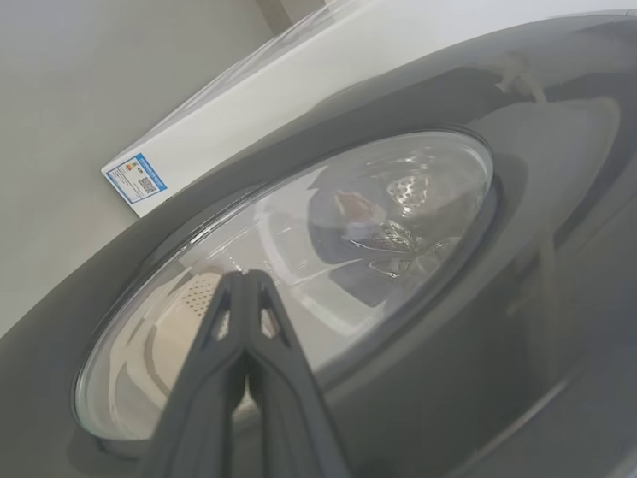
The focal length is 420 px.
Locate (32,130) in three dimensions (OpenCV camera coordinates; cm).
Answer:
(-43.7, -16.5, 57.3)

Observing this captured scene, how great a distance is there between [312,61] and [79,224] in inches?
17.50

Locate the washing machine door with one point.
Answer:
(566, 268)

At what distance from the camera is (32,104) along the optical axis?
57.8 centimetres

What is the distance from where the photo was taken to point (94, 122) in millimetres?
656

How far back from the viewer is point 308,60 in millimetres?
422

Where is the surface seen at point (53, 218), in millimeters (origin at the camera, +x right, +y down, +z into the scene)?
(-397, -28, 577)

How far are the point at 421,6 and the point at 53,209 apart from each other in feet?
1.838

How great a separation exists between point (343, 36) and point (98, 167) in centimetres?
47.6

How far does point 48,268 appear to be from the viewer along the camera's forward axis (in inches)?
21.96

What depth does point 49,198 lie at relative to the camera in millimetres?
576

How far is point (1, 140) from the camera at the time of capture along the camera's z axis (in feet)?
1.748

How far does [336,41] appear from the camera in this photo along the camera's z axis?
401 mm

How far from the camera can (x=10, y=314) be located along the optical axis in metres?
0.508
